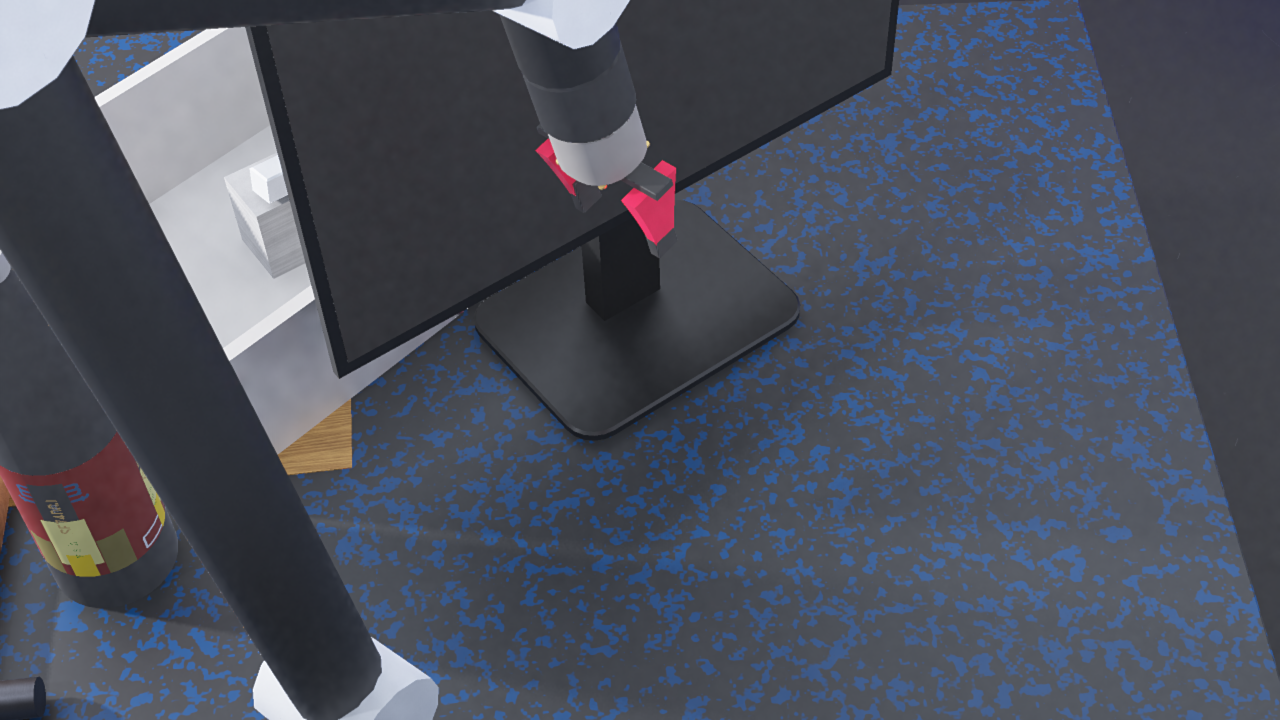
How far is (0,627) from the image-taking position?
3.908 ft

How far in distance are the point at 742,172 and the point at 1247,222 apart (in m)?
1.069

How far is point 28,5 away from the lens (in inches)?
21.25

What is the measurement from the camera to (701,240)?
1400 mm

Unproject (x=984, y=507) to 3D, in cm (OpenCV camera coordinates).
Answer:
(24.7, 10.6, 123.3)

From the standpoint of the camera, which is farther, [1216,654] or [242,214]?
[242,214]

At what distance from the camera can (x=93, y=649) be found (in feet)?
3.863

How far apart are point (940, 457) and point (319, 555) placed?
1.805 feet

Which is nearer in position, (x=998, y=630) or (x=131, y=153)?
(x=998, y=630)

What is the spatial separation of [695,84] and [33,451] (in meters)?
0.509

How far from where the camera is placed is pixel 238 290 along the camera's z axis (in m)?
1.386

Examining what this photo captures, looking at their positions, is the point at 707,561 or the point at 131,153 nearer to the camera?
the point at 707,561

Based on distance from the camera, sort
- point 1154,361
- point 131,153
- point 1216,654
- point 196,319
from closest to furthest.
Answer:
point 196,319 → point 1216,654 → point 1154,361 → point 131,153

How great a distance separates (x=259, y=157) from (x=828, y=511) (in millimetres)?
601

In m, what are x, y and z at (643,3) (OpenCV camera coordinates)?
(0.002, -0.234, 1.131)

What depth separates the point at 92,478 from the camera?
1099mm

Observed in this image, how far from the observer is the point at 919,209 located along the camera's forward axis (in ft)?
4.691

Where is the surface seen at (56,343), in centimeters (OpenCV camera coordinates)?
(-34.9, -1.0, 102.8)

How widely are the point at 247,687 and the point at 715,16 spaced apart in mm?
556

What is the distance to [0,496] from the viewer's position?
4.059 ft

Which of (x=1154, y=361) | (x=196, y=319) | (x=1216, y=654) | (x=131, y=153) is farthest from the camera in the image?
(x=131, y=153)

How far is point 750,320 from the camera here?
1342 mm

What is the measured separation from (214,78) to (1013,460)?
723mm
